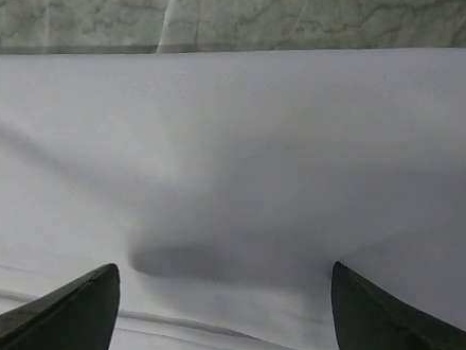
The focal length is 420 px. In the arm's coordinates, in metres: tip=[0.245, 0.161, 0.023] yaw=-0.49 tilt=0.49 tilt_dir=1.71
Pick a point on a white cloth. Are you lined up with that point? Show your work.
White cloth: pixel (221, 175)
Spot straight below the gripper: (234, 256)
Error right in the picture ~ -0.004 m
Error up in the picture ~ 0.033 m
Picture right, in the arm's axes = (cos(yaw), sin(yaw)) = (cos(-0.49), sin(-0.49)) = (0.882, -0.471)
Picture up, in the arm's axes = (-sin(yaw), cos(yaw)) = (0.471, 0.882)
Move = error right * picture right + error up * picture up = -0.004 * (0.882, -0.471) + 0.033 * (0.471, 0.882) = (0.012, 0.031) m
Target = tip + move = (0.245, 0.161) + (0.012, 0.031) = (0.257, 0.192) m
Length of the move = sqrt(0.012**2 + 0.031**2) = 0.033 m
Lined up (within 0.02 m)? 0.033 >= 0.02, so no
